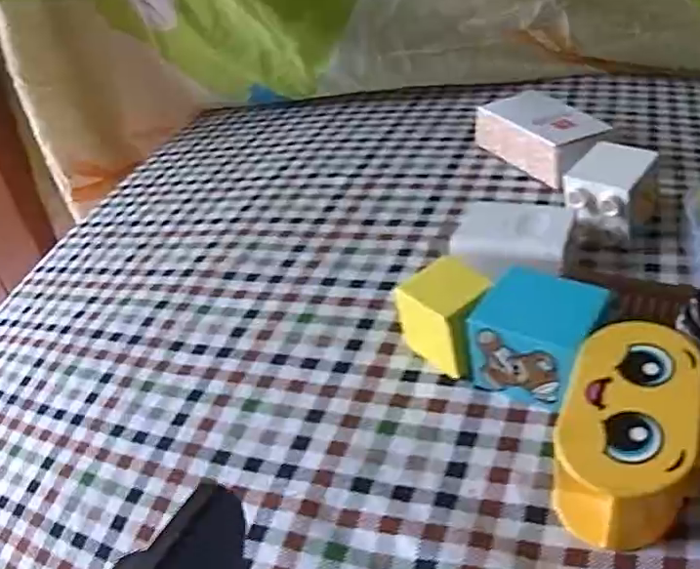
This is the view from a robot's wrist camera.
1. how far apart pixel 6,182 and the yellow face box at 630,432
626 mm.
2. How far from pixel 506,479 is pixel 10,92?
599 mm.
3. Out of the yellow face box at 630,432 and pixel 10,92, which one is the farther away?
Pixel 10,92.
